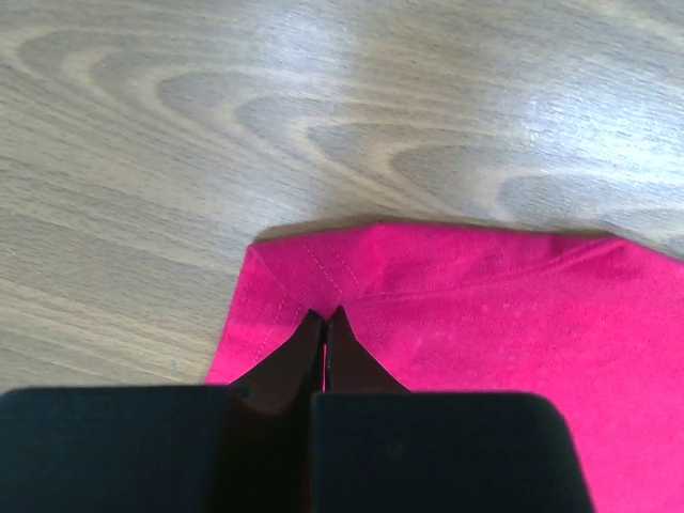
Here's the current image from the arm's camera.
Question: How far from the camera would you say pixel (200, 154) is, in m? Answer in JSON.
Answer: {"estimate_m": 0.137}

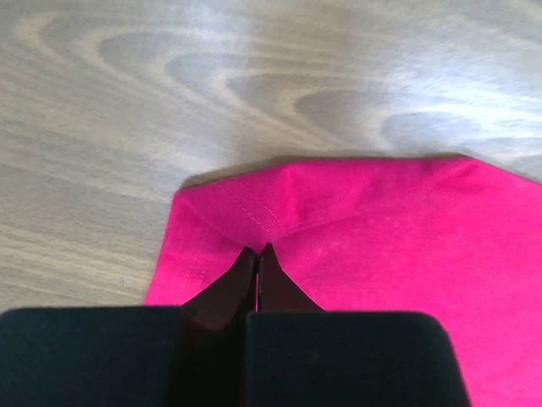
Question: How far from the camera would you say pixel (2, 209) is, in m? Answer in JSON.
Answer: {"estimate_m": 0.153}

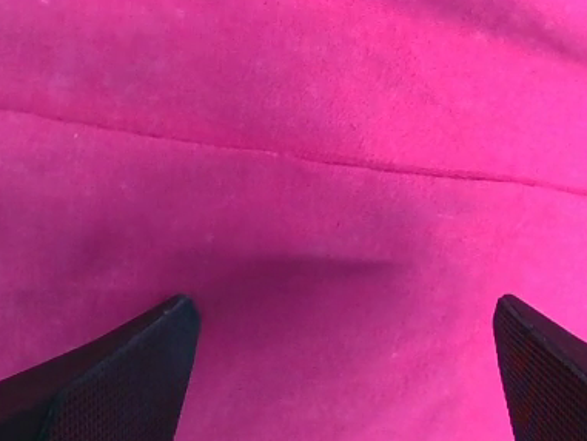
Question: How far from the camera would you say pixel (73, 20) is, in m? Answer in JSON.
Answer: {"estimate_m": 0.131}

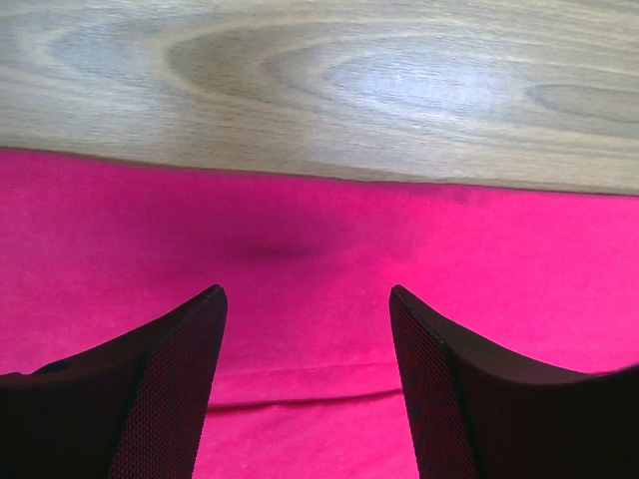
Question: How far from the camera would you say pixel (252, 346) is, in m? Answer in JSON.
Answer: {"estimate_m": 0.184}

